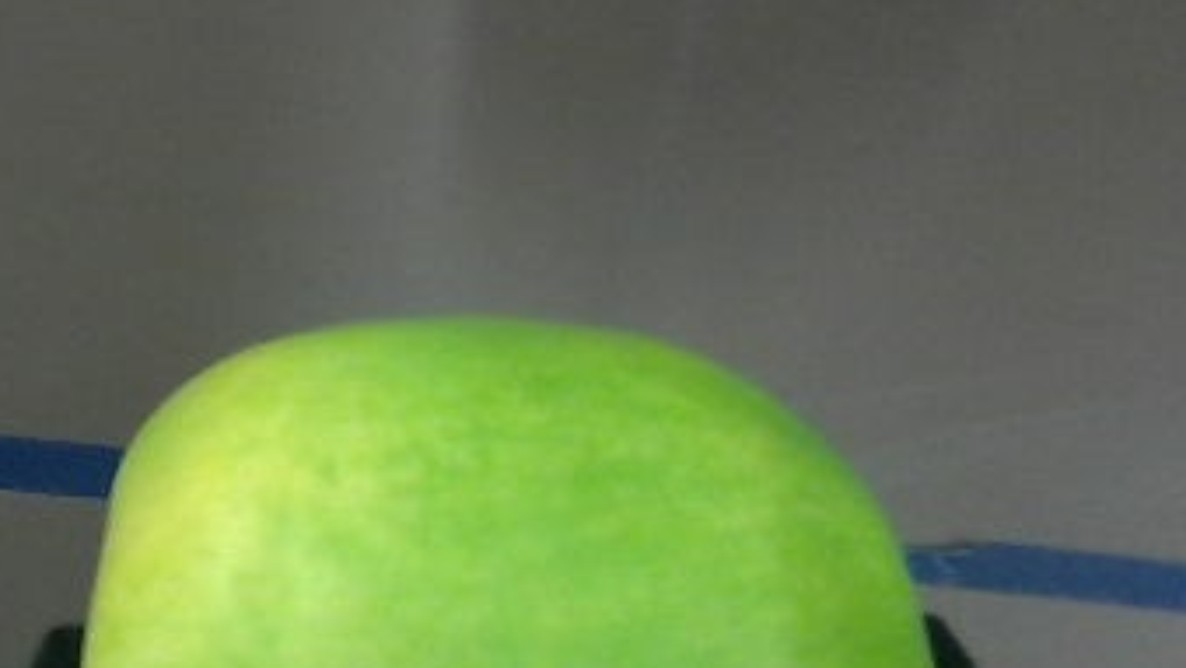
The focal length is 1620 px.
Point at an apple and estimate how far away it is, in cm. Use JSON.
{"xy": [502, 627], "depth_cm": 14.2}
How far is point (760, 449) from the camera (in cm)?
15.8
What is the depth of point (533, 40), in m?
0.231
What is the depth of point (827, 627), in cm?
14.2
